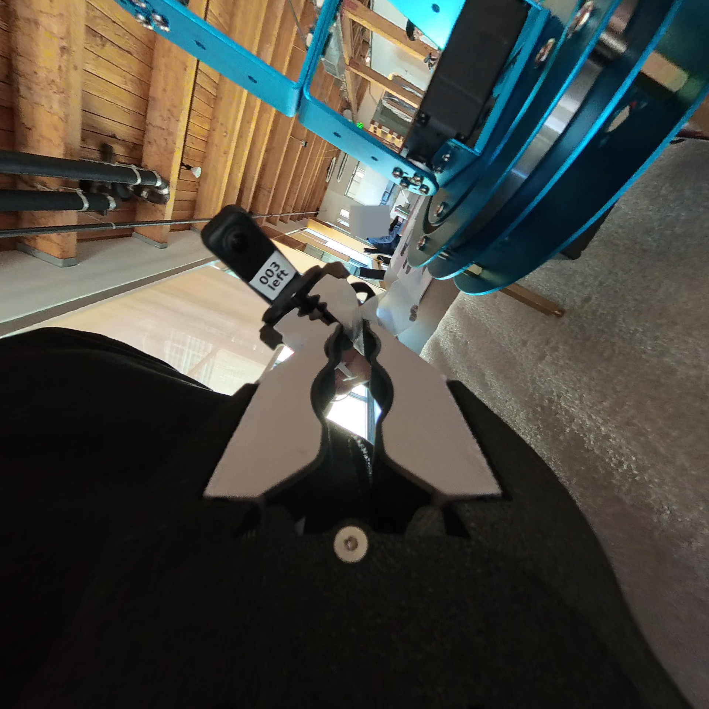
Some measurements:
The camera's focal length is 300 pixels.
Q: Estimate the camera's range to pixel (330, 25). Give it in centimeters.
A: 9.6
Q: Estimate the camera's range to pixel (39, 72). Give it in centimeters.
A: 179.5
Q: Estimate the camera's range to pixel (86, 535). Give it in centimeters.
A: 19.2
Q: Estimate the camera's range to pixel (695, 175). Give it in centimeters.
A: 10.5
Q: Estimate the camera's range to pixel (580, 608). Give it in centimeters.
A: 4.7
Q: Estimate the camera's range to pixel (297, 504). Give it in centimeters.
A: 7.0
